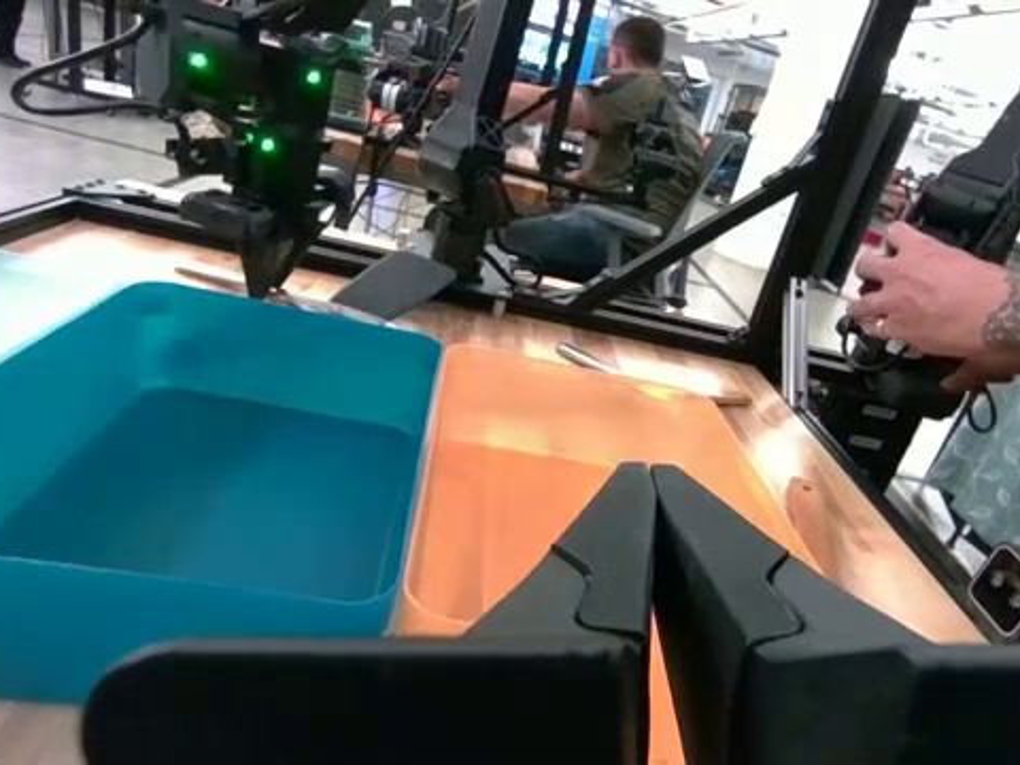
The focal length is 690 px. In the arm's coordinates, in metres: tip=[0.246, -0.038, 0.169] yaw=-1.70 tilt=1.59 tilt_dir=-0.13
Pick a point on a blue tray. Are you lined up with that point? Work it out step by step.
Blue tray: at (156, 460)
Spot straight below the gripper: below the image
Offset right in the image: about -0.214 m
Offset up in the image: about 0.251 m
Image right, in the arm's axes = (cos(yaw), sin(yaw)) = (cos(-1.70), sin(-1.70)) = (-0.129, -0.992)
Image up, in the arm's axes = (-sin(yaw), cos(yaw)) = (0.992, -0.129)
Move = offset right * image right + offset up * image up = -0.214 * (-0.129, -0.992) + 0.251 * (0.992, -0.129) = (0.277, 0.180) m
Target = tip + move = (0.246, -0.038) + (0.277, 0.180) = (0.523, 0.142) m
Length of the move = sqrt(0.277^2 + 0.180^2) = 0.330 m
Lined up (within 0.02 m)? 0.330 >= 0.02, so no
